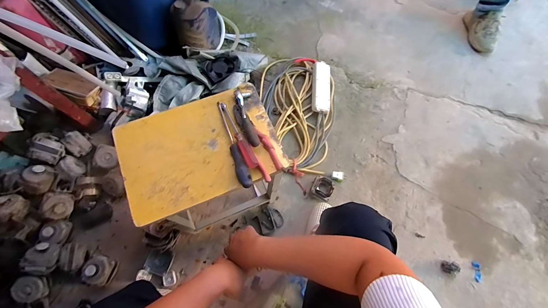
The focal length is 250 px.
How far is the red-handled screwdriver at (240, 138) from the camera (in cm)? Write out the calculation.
Edges: (218, 102), (255, 167)
Real size across the view ≈ 16.6 cm
Size in the image = √((255 - 218)² + (167 - 102)²) = 75 px
Depth = focal length × real size / size in the image = 250 × 16.6 / 75 = 55.3 cm
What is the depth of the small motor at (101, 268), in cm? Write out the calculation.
Edges: (105, 255), (90, 285)
Real size across the view ≈ 10.8 cm
Size in the image = √((105 - 90)² + (285 - 255)²) = 34 px
Depth = focal length × real size / size in the image = 250 × 10.8 / 34 = 79.4 cm
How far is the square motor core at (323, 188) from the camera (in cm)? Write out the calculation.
Edges: (326, 177), (317, 198)
Real size across the view ≈ 9.0 cm
Size in the image = √((326 - 317)² + (198 - 177)²) = 23 px
Depth = focal length × real size / size in the image = 250 × 9.0 / 23 = 97.8 cm
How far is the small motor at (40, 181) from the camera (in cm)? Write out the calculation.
Edges: (19, 177), (56, 177)
Real size across the view ≈ 11.5 cm
Size in the image = 56 - 19 = 37 px
Depth = focal length × real size / size in the image = 250 × 11.5 / 37 = 77.7 cm
